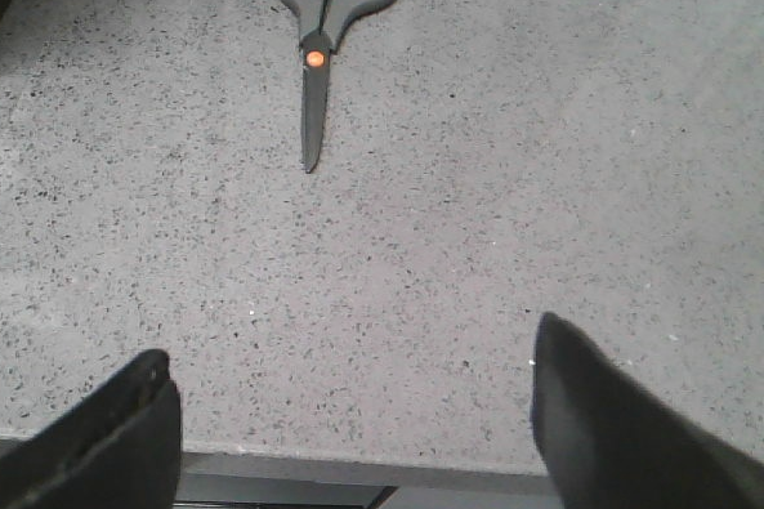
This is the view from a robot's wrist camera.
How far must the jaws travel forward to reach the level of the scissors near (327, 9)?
33.1 centimetres in the pointing direction.
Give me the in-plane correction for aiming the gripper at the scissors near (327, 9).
About 1.8 centimetres left and 5.2 centimetres up.
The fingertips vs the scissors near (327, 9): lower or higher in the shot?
In the shot, the fingertips appear lower than the scissors near (327, 9).
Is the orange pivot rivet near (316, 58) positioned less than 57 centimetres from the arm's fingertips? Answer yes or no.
yes
